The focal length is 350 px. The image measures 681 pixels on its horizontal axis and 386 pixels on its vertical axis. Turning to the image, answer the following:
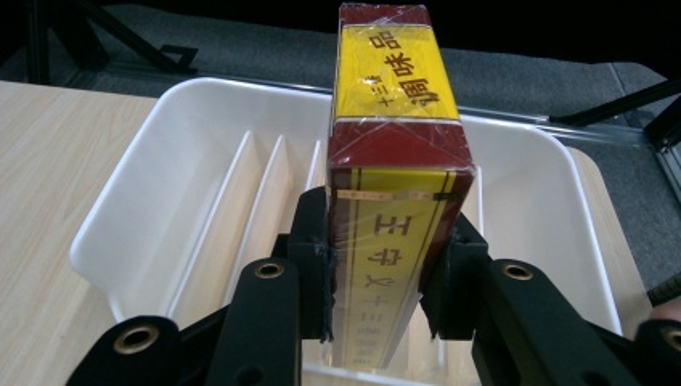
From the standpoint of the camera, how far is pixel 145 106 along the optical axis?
0.320 m

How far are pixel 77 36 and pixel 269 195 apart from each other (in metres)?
1.469

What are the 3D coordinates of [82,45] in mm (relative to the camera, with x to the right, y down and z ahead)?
(-949, -542, 1272)

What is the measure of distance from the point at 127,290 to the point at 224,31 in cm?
156.3

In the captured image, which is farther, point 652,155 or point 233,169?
point 652,155

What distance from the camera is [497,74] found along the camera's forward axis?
1.417 metres

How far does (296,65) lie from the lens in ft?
4.614

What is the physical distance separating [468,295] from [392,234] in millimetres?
24

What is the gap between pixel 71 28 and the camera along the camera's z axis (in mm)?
1205

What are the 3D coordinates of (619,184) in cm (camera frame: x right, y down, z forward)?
(92.9, -3.1, 115.3)

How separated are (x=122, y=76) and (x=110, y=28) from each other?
21.1 cm

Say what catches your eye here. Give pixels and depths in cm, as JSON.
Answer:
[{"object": "red-and-yellow seasoning box", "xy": [394, 200], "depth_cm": 6.4}, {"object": "white ribbed tray", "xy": [145, 200], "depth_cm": 18.9}]

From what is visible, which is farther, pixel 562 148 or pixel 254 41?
pixel 254 41

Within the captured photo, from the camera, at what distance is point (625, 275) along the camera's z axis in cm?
25.6

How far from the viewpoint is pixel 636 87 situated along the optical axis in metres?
1.432

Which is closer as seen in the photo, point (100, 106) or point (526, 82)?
point (100, 106)

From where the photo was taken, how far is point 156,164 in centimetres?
19.6

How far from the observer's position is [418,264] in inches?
3.11
